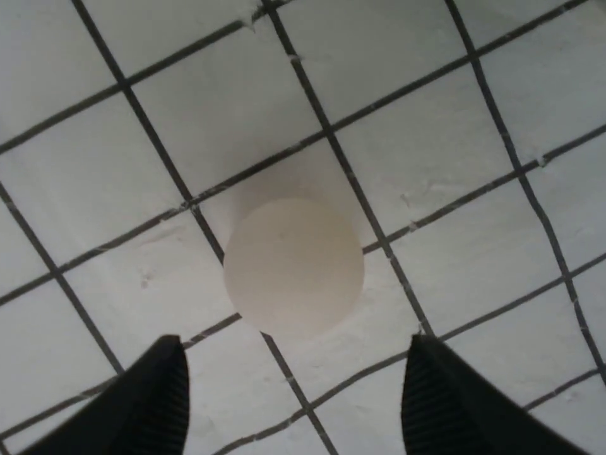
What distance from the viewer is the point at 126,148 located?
0.17 m

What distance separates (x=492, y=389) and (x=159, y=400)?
0.176 ft

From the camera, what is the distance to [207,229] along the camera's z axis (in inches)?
7.01

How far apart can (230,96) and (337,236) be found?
2.14 inches

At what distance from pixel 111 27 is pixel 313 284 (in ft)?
0.31

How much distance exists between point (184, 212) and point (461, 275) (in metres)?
0.09

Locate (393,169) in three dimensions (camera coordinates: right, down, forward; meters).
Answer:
(0.028, -0.018, 0.180)

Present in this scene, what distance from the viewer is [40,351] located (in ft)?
0.59

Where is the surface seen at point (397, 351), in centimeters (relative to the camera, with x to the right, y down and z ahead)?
(3.2, 4.2, 19.2)

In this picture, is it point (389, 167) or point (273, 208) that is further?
point (389, 167)

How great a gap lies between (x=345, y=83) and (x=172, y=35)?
5.3cm

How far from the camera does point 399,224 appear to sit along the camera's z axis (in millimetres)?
184

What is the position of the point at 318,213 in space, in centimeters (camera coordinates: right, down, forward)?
(0.4, -0.4, 15.5)

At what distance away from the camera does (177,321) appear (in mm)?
183

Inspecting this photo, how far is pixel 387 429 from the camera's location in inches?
7.81

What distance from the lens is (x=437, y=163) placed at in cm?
18.1

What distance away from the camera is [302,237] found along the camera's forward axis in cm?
15.2

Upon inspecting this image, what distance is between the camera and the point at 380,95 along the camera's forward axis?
0.574 feet

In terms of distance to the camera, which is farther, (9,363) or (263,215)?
(9,363)

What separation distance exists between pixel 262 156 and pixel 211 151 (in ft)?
0.05
